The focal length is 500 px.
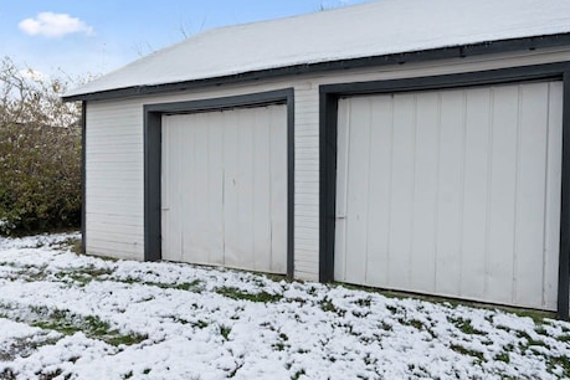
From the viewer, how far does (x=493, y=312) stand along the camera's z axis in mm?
3935

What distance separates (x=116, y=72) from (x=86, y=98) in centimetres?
74

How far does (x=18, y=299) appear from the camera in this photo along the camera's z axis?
4479 millimetres

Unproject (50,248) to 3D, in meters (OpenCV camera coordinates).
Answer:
(-3.42, 0.86, 7.67)

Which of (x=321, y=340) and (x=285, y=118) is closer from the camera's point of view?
(x=321, y=340)

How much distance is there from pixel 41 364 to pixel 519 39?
390 cm

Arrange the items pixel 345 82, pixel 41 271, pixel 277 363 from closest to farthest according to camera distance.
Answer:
pixel 277 363 < pixel 345 82 < pixel 41 271

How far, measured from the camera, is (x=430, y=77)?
4.33 m

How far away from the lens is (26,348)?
11.0 ft

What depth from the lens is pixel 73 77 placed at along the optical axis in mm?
11961

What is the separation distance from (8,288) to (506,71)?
15.9 feet

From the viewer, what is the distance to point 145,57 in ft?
25.5

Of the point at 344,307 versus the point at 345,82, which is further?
the point at 345,82

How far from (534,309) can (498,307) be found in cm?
28

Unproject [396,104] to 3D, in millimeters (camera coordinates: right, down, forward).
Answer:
(1060, -804, 4688)

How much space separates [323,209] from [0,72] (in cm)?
919

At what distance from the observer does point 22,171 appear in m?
9.23

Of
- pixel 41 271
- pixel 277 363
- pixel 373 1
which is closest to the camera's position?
pixel 277 363

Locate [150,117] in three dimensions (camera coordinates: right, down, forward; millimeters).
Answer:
(-1660, -908, 6439)

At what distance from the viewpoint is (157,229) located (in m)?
6.53

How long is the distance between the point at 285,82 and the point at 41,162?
20.0 feet

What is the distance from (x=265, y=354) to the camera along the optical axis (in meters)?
3.11

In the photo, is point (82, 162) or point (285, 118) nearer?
point (285, 118)
